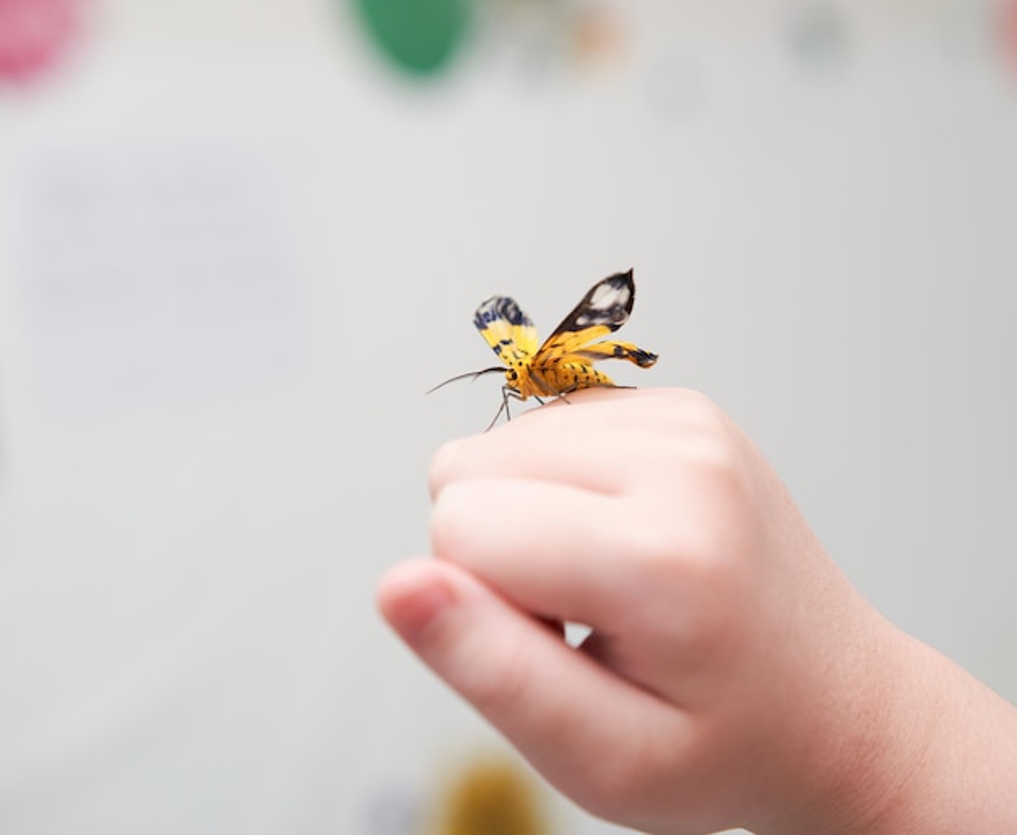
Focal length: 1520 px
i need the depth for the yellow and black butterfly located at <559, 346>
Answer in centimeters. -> 24.3
